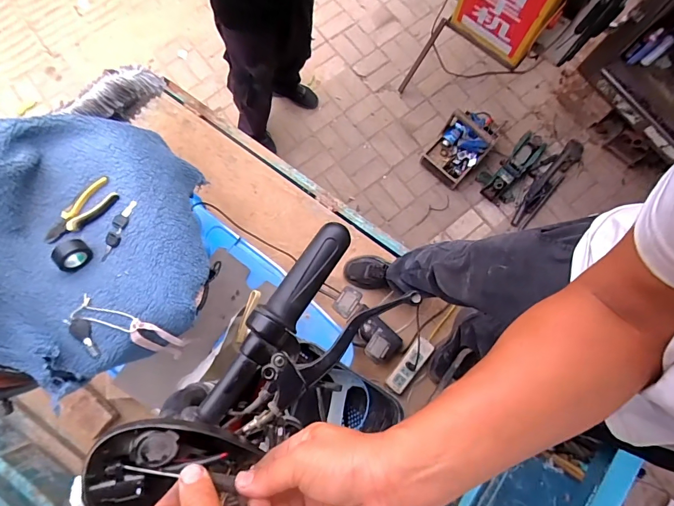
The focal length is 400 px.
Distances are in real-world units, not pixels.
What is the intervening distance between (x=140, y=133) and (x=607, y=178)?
6.803ft

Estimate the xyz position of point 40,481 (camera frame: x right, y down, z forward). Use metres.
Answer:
(-0.756, 0.582, 1.010)

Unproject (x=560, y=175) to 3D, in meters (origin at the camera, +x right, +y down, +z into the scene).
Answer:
(1.093, -0.379, 1.934)

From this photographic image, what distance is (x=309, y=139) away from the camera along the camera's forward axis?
195.3 cm

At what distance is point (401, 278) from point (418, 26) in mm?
1517

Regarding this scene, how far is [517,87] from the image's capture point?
201.5 centimetres

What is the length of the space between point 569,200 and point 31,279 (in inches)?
82.99

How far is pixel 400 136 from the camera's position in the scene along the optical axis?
1948 mm

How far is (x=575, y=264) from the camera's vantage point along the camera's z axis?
536 mm

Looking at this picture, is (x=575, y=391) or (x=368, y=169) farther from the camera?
(x=368, y=169)

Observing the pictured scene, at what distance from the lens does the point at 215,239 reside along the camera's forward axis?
1.110m

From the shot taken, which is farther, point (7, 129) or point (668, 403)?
point (7, 129)

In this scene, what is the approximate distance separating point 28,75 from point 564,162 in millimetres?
2672

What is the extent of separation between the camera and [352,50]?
6.554ft

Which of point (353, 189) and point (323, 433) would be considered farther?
point (353, 189)

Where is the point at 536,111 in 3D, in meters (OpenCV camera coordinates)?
(0.999, -0.708, 1.979)

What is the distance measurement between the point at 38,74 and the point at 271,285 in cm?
181.9

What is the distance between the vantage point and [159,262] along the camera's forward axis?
0.717 m

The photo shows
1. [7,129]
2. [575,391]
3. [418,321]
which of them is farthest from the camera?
[418,321]

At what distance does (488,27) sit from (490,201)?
732 millimetres

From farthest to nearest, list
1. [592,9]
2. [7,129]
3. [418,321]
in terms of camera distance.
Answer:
[592,9]
[418,321]
[7,129]

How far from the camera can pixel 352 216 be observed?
135.1cm

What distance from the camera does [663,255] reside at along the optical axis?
0.833 ft
